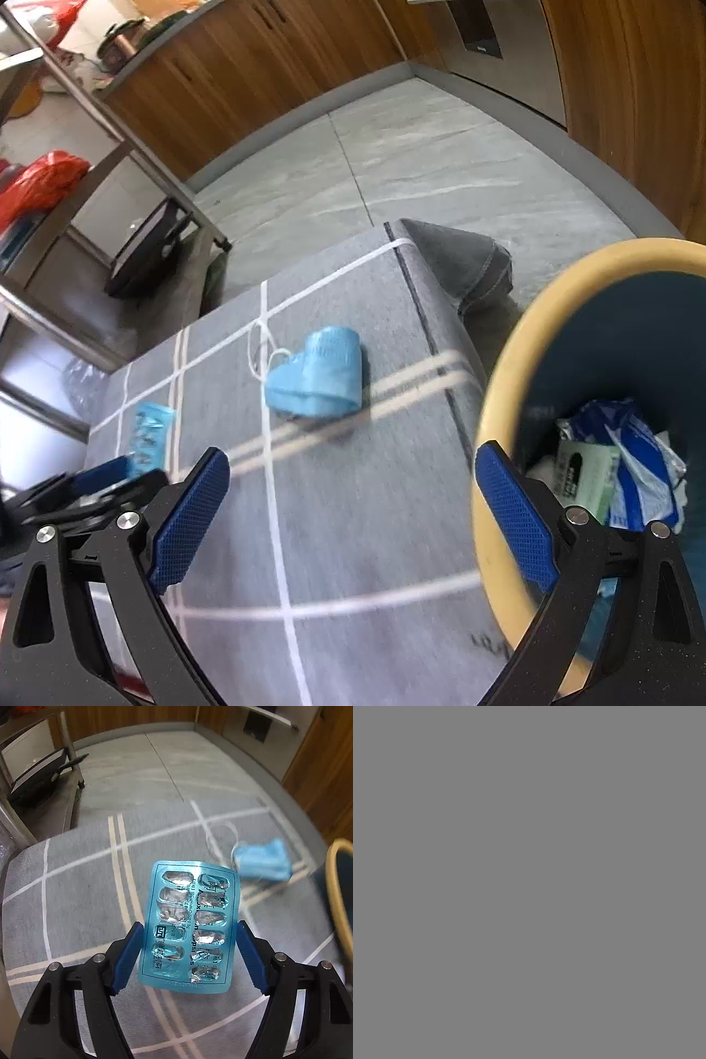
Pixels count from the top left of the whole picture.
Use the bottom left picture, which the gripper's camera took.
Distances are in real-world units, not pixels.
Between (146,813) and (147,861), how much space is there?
88 millimetres

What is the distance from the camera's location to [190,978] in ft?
0.332

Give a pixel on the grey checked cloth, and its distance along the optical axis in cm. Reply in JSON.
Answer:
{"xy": [70, 896], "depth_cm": 18.4}

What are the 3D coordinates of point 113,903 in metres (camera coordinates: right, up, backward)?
(-0.073, -0.025, -0.186)

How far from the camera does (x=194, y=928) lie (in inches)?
4.39

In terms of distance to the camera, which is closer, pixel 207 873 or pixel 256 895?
pixel 207 873

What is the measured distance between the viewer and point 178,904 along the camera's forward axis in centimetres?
11.9

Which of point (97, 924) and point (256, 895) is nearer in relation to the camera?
point (97, 924)

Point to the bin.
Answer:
[336,896]

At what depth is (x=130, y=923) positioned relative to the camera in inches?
7.00

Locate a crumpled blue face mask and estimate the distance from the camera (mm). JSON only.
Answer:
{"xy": [262, 863], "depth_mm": 183}

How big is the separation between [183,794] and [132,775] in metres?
0.300

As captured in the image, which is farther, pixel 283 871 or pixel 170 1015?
pixel 283 871

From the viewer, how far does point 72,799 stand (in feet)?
1.501

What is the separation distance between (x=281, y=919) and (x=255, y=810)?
19.4 centimetres

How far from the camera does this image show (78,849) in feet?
0.690

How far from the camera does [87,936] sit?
16.7 cm

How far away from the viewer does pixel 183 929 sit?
0.113 metres

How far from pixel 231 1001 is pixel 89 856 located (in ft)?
0.836

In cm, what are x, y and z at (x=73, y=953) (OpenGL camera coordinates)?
(-12.4, -8.2, -15.7)

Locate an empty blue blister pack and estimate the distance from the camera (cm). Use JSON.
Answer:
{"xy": [189, 923], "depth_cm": 11.3}
